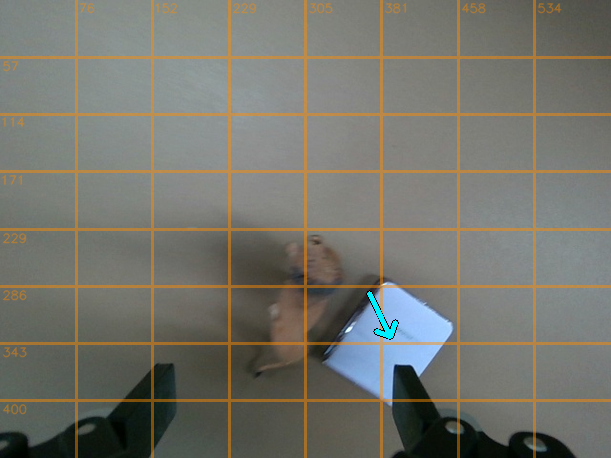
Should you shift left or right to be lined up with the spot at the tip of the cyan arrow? Right.
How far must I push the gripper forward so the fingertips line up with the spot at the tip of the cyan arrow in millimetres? 133 mm.
